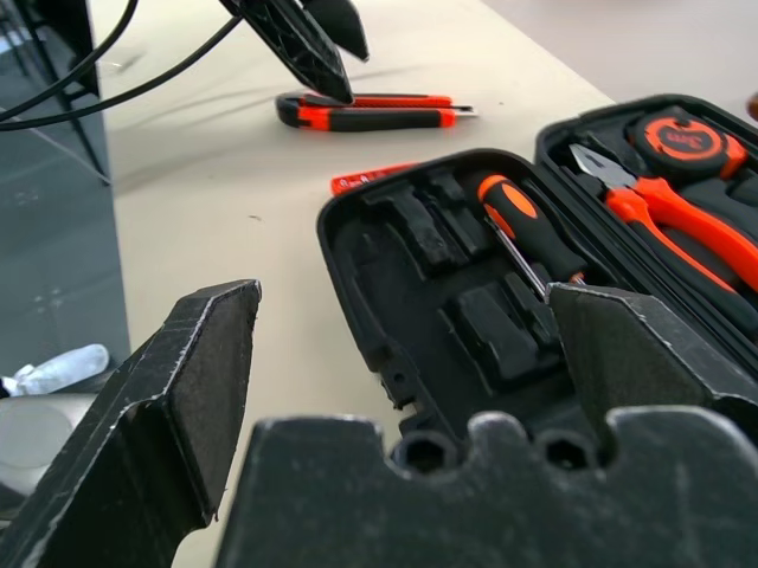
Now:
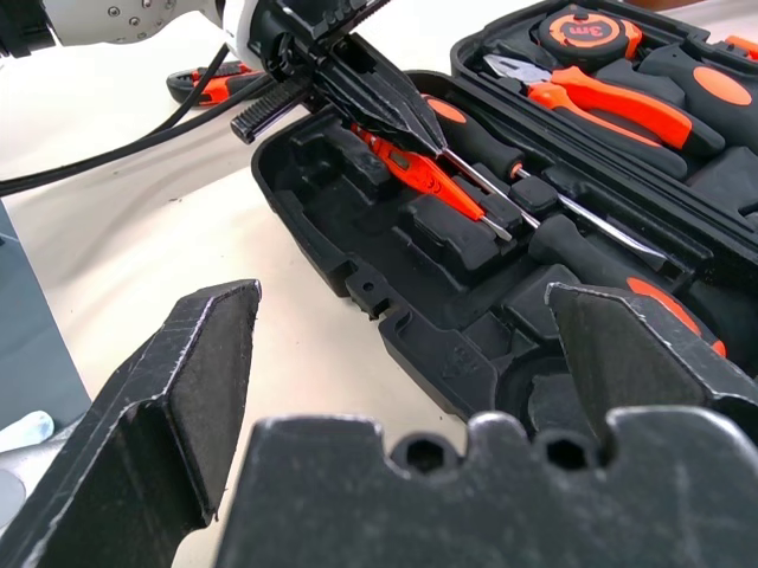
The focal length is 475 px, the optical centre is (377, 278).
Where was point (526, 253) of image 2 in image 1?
[565, 371]
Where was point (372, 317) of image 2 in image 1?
[396, 407]
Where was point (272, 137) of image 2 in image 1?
[345, 194]
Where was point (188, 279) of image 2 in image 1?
hidden
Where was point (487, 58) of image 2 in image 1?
[573, 148]
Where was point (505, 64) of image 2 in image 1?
[590, 159]
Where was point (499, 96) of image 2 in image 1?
[576, 196]
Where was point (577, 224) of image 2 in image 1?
hidden
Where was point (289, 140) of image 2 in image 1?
[360, 198]
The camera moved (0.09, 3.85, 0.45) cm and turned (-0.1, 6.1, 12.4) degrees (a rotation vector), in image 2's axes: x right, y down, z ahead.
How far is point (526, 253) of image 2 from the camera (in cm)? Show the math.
In image 1: (565, 371)
Lens distortion: small
Without the rotation = (565, 371) rotated by (0.1, -6.1, -12.4) degrees = (524, 331)
Shift in y = 331 - 253 = 78 px
Pixels from centre = 331 - 278 = 53 px
Depth = (focal length * move down - pixels from centre * move ahead) / shift = (475 * 3.85 - 53 * 0.45) / 78 = (1828.75 - 23.85) / 78 = 1804.9 / 78 = 23.1 cm
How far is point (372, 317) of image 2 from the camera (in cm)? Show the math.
In image 1: (396, 407)
Lens distortion: small
Without the rotation = (396, 407) rotated by (0.1, -6.1, -12.4) degrees = (373, 404)
Shift in y = 404 - 317 = 87 px
Pixels from centre = 404 - 278 = 126 px
Depth = (focal length * move down - pixels from centre * move ahead) / shift = (475 * 3.85 - 126 * 0.45) / 87 = (1828.75 - 56.7) / 87 = 1772.05 / 87 = 20.4 cm
